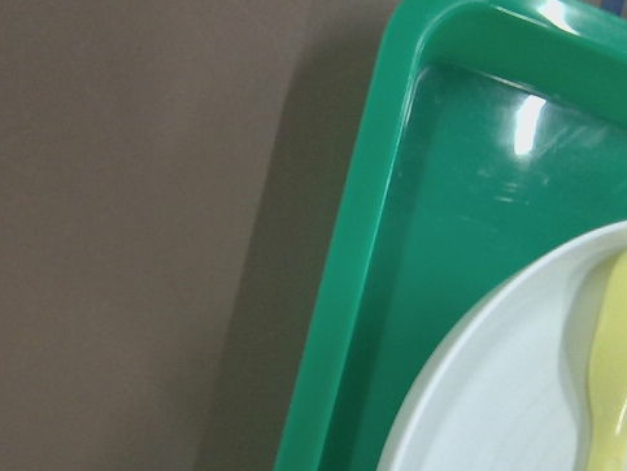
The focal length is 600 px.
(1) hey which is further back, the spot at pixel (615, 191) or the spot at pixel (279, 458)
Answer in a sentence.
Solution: The spot at pixel (615, 191) is more distant.
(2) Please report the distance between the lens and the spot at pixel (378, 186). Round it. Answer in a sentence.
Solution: It's 8 in away.
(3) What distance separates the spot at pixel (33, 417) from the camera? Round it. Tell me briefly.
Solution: Somewhere near 8 in.
